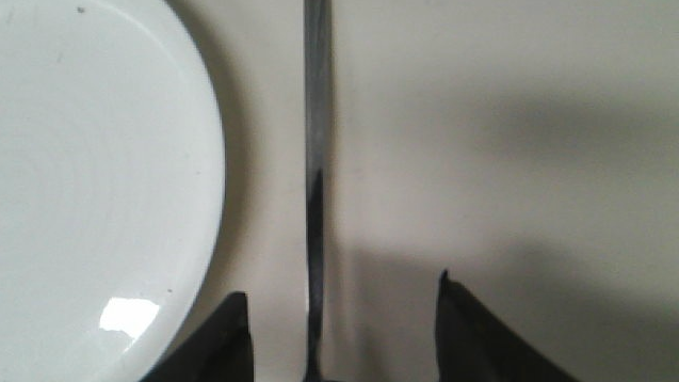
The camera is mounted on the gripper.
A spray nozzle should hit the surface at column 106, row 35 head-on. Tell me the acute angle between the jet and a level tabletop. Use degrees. 79 degrees
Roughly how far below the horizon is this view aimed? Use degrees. 80 degrees
